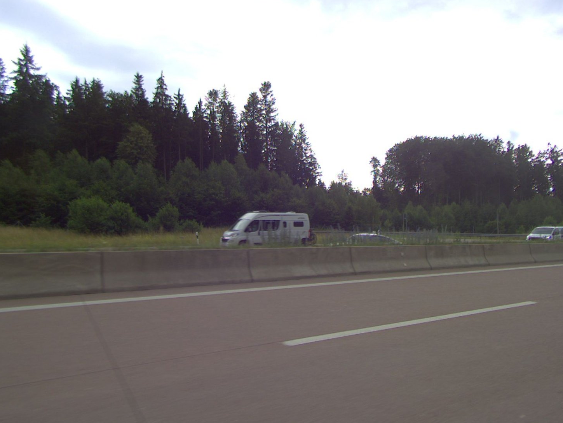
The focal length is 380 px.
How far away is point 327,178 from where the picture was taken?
7711 centimetres

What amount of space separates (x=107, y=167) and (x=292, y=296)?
189 feet

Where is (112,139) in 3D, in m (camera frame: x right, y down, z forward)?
(-34.53, -14.12, 77.37)

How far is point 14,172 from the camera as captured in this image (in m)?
51.8

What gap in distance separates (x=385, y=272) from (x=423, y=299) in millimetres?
4006

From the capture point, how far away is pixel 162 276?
8534 millimetres

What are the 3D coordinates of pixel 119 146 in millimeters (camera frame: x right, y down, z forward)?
(-30480, -11725, 71050)

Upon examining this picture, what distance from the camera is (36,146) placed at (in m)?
66.8

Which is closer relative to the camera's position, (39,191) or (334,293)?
(334,293)

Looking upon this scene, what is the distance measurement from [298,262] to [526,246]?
1246cm

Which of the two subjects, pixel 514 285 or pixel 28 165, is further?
pixel 28 165

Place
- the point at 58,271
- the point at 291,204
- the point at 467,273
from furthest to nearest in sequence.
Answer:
1. the point at 291,204
2. the point at 467,273
3. the point at 58,271

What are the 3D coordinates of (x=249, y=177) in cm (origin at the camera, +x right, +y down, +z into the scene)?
(-605, -614, 7185)

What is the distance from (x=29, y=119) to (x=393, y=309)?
77762 millimetres

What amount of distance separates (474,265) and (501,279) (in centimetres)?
356

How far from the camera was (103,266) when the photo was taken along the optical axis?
314 inches

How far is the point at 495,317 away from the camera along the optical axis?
6292mm

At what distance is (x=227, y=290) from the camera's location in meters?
7.96

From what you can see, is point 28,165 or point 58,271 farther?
point 28,165

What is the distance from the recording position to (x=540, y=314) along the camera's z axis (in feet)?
21.6

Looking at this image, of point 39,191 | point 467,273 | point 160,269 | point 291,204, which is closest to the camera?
point 160,269

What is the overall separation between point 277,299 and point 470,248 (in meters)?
10.9

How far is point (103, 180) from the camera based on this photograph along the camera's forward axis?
174 ft
